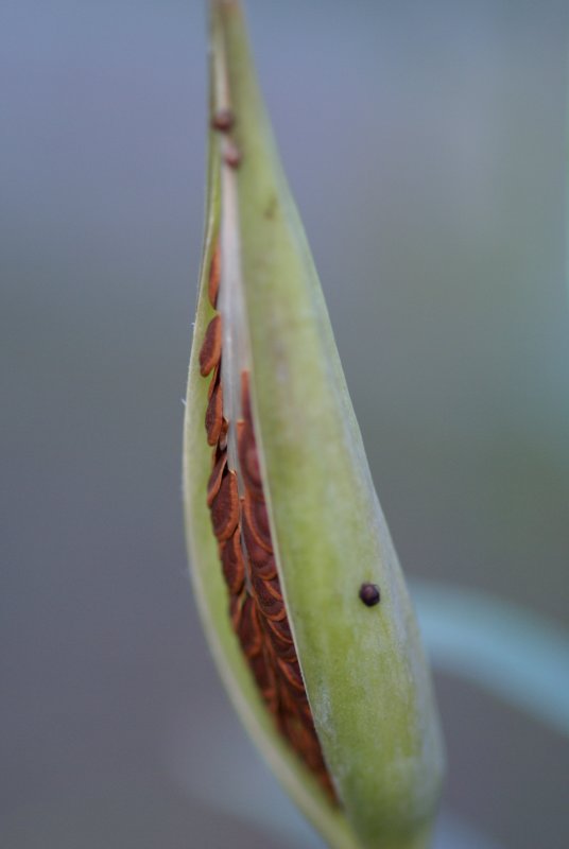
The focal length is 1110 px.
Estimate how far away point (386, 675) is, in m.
0.102
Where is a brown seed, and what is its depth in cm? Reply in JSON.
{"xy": [249, 460], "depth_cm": 9.4}
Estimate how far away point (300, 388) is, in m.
0.090
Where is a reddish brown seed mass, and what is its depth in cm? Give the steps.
Pixel: (255, 565)
Endpoints: (217, 250), (331, 798)
Span in the image = √((331 - 217)² + (798 - 250)²) = 560 px
True span ≈ 5.3 cm
Distance from the camera = focal length · true span / span in the image = 1110 · 5.3 / 560 = 10.5 cm
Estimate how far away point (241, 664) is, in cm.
11.6
